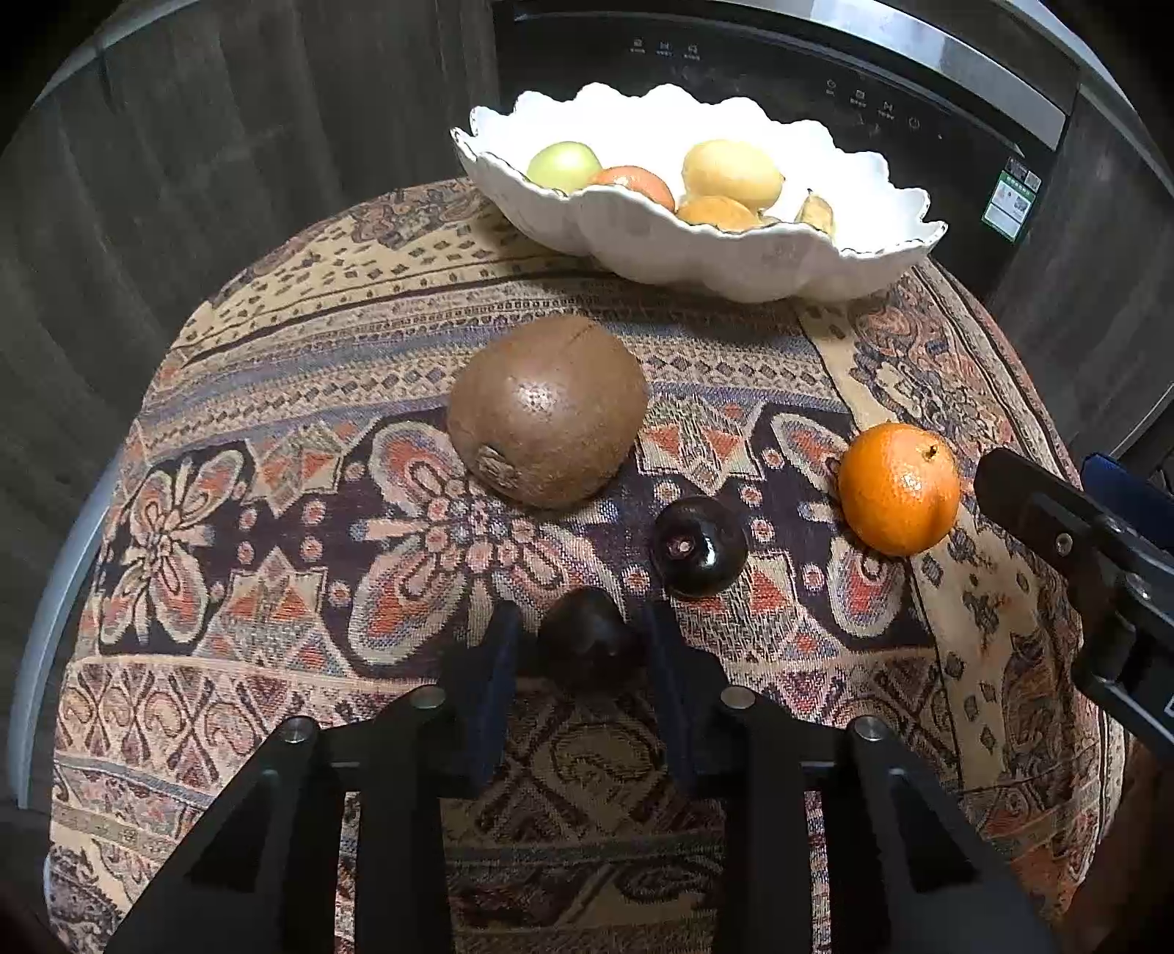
<question>In this picture, how far from the camera is the small dark round fruit at (698, 541)? In centimeters, please. Just the number.</question>
<answer>11.9</answer>
<question>Tell me the distance between the patterned cloth at (299, 541) and the small dark round fruit at (698, 541). In centimeters, please. Just the number.</question>
<answer>13.2</answer>
<question>What's the grasp width for the small dark round fruit at (698, 541)? In centimeters, please. Just the number.</question>
<answer>2.7</answer>
<question>the depth at the patterned cloth? In centimeters, please. Just the number.</question>
<answer>13.7</answer>
